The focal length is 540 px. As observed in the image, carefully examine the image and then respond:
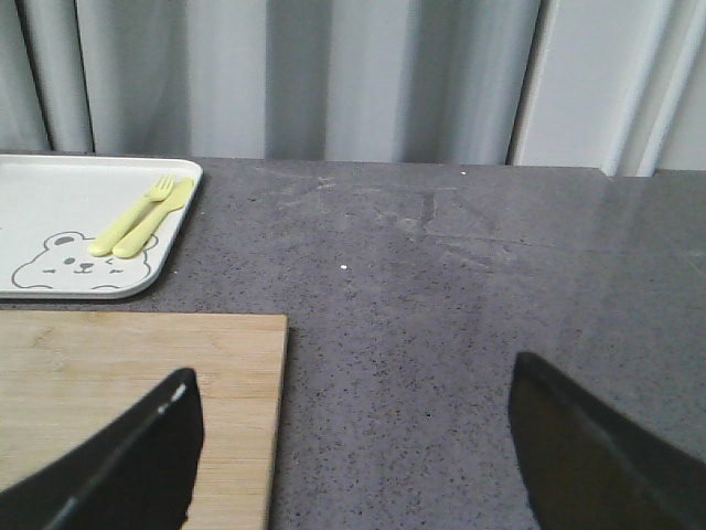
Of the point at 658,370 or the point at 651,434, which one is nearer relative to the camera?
the point at 651,434

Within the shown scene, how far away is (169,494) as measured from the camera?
0.319 ft

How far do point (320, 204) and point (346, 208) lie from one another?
30mm

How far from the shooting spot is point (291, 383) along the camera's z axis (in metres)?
0.387

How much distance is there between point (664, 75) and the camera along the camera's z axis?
0.645 meters

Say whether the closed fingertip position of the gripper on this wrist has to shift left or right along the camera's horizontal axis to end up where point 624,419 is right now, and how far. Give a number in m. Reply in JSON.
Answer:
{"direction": "right", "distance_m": 0.041}

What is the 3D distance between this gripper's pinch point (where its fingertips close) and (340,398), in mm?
270

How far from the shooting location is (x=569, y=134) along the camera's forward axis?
69.6 cm

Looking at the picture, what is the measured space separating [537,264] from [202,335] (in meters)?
0.323

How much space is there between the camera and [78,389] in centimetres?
35.4

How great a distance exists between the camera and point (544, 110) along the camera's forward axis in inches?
26.74

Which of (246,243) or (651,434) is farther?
(246,243)

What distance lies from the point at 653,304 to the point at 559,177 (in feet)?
0.845

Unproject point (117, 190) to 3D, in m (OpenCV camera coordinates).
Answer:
(-0.258, -0.069, 0.607)

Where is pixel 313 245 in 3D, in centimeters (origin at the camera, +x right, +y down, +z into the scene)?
(-3.6, -0.7, 54.0)

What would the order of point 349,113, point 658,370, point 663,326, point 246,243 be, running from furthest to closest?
1. point 349,113
2. point 246,243
3. point 663,326
4. point 658,370

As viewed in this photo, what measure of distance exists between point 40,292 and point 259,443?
9.54 inches

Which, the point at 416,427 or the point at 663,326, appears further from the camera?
the point at 663,326

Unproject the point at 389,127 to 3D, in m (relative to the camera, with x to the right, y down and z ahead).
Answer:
(0.052, -0.161, 0.703)

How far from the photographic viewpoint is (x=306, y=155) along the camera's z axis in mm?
725

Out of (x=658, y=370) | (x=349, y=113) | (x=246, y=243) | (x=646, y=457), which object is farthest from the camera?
(x=349, y=113)

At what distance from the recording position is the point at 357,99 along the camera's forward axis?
2.251 feet

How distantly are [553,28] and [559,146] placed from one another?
0.488 feet

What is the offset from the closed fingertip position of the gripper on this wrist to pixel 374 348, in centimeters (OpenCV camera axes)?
(1.6, 4.2, 30.4)

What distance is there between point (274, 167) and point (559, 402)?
62.4 cm

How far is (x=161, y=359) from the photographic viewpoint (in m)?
0.379

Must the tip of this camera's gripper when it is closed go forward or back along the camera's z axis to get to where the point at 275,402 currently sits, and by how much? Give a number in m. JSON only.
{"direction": "forward", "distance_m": 0.237}
